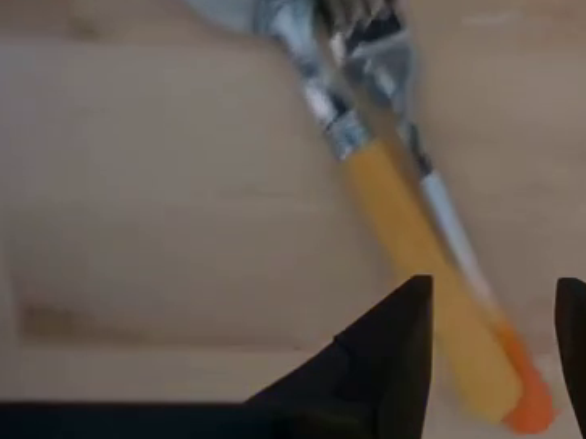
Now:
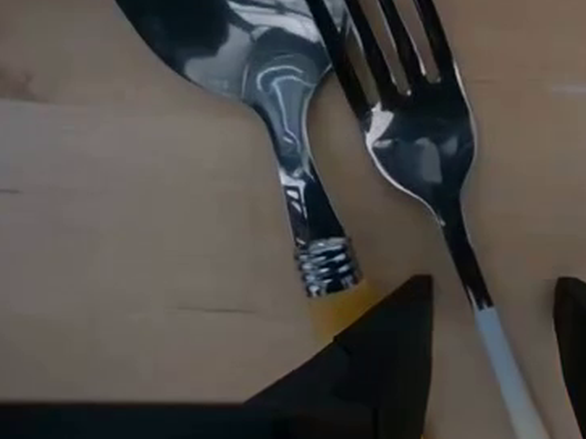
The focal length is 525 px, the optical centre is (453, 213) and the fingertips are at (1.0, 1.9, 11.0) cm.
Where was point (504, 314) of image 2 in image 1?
[447, 184]
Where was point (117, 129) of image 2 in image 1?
[162, 60]
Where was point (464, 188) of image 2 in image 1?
[409, 92]
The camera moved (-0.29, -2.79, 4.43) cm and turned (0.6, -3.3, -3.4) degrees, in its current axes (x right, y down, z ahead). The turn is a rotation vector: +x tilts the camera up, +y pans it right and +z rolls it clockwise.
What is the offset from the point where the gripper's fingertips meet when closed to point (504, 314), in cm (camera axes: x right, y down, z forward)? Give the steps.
Same point in image 1: (447, 184)
Lens distortion: small
With the camera's turn undone = (447, 184) rotated by (-0.6, 3.3, 3.4) degrees = (479, 190)
Disparity in y = 190 - 314 = -124 px
Pixels from centre = 190 - 213 = -23 px
Depth = (focal length * move down - pixels from centre * move ahead) / disparity = (525 * (-2.79) - (-23) * 4.43) / (-124) = (-1464.75 - (-101.89)) / (-124) = -1362.86 / (-124) = 11.0 cm
Right of the camera = (x - centre x) * depth / focal length = (504 - 453) * 11.0 / 525 = 1.1 cm
Down from the camera = (y - centre y) * depth / focal length = (314 - 213) * 11.0 / 525 = 2.1 cm
From the fingertips = (right, down, depth) - fingertips = (1.1, 2.1, 11.0) - (1.0, 1.9, 11.0) = (0.1, 0.2, 0.0) cm
If I closed now, would that point be between the fingertips? yes
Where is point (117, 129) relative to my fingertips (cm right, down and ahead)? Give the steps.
Same point in image 1: (162, 60)
Lens distortion: small
With the camera's turn undone = (162, 60) rotated by (-0.6, 3.3, 3.4) degrees = (210, 55)
Disparity in x = 210 - 117 = 93 px
Pixels from centre = 210 - 453 = -243 px
Depth = (focal length * move right - pixels from centre * move ahead) / disparity = (525 * (-0.29) - (-243) * 4.43) / 93 = (-152.25 - (-1076.49)) / 93 = 924.24 / 93 = 9.9 cm
Right of the camera = (x - centre x) * depth / focal length = (117 - 453) * 9.9 / 525 = -6.3 cm
Down from the camera = (y - centre y) * depth / focal length = (129 - 213) * 9.9 / 525 = -1.6 cm
From the fingertips = (right, down, depth) - fingertips = (-6.3, -1.6, 9.9) - (1.0, 1.9, 11.0) = (-7.3, -3.5, -1.1) cm
If I closed now, would that point be between the fingertips? no
